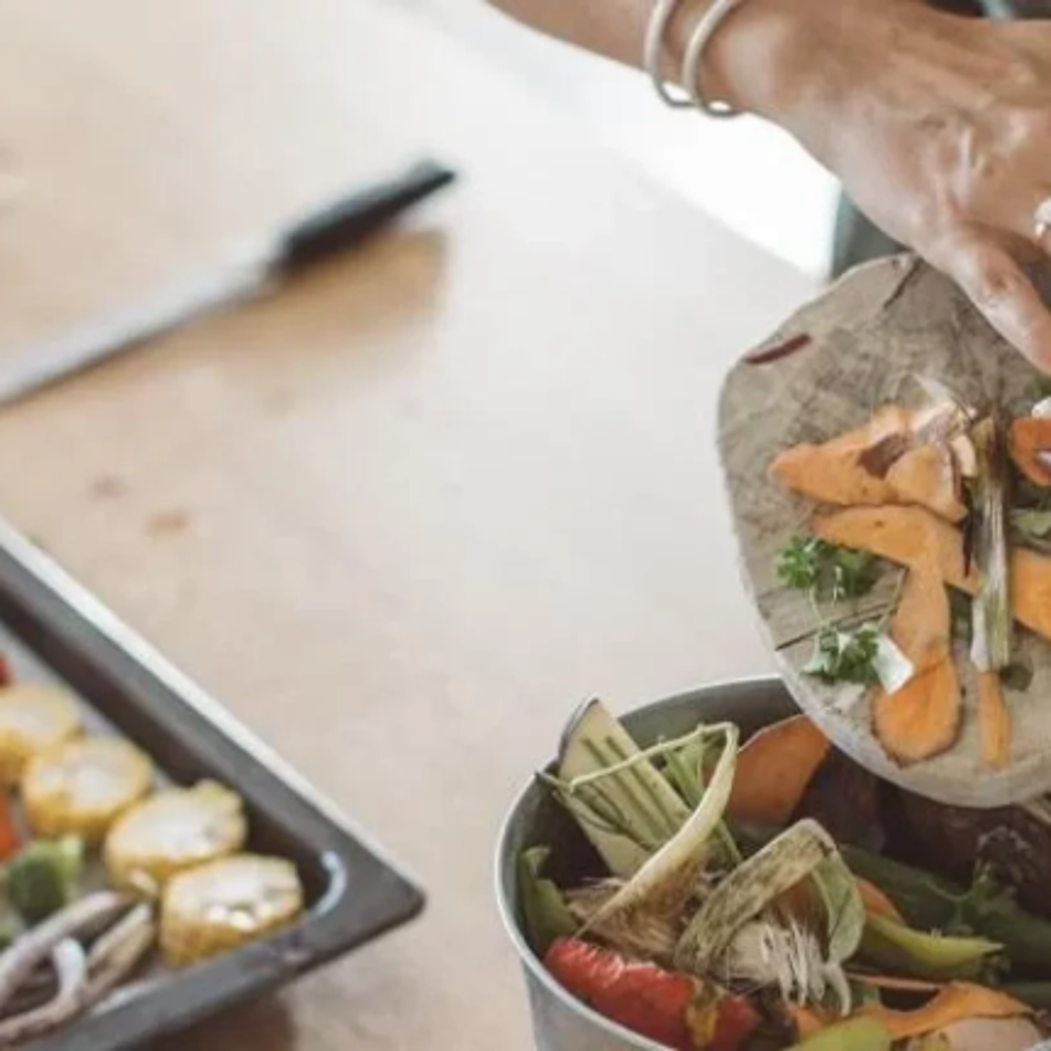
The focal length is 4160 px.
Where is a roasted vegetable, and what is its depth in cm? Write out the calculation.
Pixel: (174, 835)
Edge pixels: (106, 864), (240, 805)
Size in the image = sqrt((240 - 106)^2 + (864 - 805)^2) = 146 px
Physical size ≈ 5.3 cm
Depth = focal length * physical size / size in the image = 4160 * 5.3 / 146 = 151.0 cm
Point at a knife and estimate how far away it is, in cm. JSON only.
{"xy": [179, 303], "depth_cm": 186.2}
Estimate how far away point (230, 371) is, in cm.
181.7
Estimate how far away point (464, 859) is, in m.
1.509
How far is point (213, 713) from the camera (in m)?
1.557
